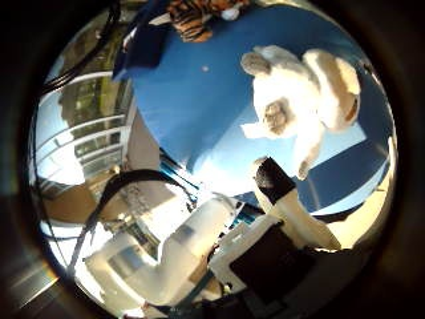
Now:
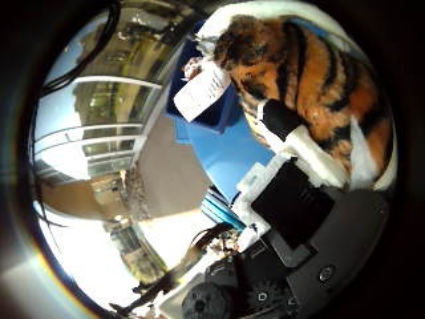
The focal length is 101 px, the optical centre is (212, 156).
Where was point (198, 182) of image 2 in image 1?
hidden
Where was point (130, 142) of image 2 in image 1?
[117, 135]
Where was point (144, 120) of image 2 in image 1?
[125, 110]
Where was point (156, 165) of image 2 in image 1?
[143, 154]
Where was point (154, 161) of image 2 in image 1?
[141, 150]
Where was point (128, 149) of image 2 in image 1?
[115, 143]
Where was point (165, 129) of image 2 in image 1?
hidden
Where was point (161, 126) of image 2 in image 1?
hidden
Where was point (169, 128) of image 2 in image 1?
hidden
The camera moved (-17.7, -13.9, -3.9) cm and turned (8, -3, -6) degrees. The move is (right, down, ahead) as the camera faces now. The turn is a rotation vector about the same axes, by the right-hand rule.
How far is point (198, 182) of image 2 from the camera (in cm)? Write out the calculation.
Match in image 1: hidden, so can't triangulate
Depth ≈ 151.6 cm
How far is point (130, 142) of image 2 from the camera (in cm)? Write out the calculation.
Match in image 1: (117, 135)
Lens distortion: too large to triangulate
Depth ≈ 241.9 cm
